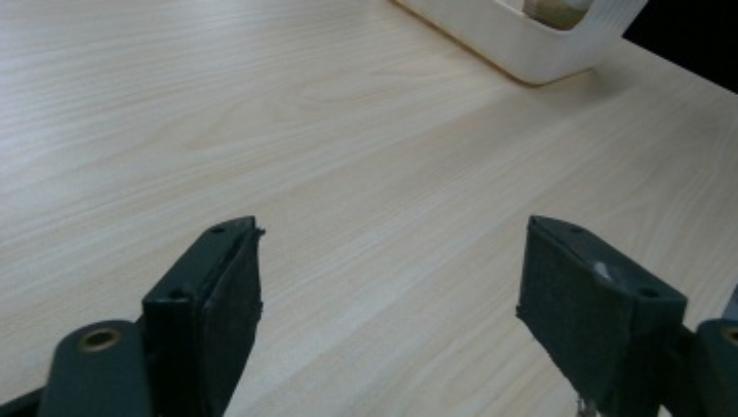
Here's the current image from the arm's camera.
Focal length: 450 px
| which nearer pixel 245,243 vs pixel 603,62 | pixel 245,243 |
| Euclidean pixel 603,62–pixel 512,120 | 198 mm |
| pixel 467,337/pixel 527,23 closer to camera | pixel 467,337 |
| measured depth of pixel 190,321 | 66 mm |
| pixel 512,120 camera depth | 337 mm |
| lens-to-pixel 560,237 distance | 91 mm |
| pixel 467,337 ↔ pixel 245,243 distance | 135 mm |
